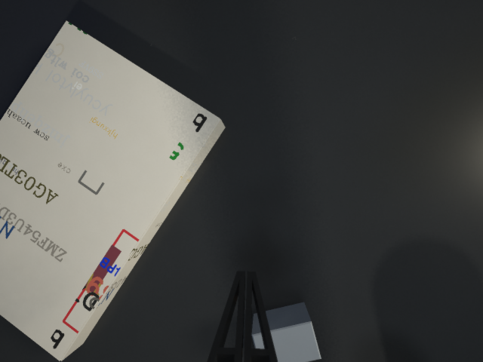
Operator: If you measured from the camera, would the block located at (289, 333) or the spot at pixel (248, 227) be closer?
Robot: The block located at (289, 333)
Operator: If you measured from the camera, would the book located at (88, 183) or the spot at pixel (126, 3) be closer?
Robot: The book located at (88, 183)
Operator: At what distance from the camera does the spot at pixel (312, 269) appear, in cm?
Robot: 22 cm
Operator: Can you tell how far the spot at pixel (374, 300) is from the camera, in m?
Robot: 0.21 m
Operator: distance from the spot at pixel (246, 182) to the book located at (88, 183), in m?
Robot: 0.11 m
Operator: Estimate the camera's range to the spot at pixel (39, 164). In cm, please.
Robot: 21 cm
